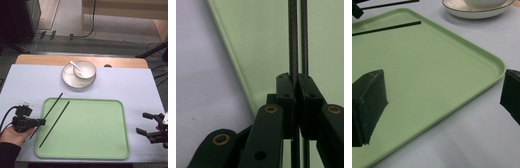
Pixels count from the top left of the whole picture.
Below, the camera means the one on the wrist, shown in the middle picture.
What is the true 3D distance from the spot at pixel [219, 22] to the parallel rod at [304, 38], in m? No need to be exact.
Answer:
Approx. 0.07 m.
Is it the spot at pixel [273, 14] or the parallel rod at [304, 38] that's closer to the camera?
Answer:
The parallel rod at [304, 38].
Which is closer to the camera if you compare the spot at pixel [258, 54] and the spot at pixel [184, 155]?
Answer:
The spot at pixel [184, 155].
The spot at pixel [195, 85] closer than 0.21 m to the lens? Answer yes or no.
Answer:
Yes.
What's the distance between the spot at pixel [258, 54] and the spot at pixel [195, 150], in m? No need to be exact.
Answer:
Approx. 0.09 m.
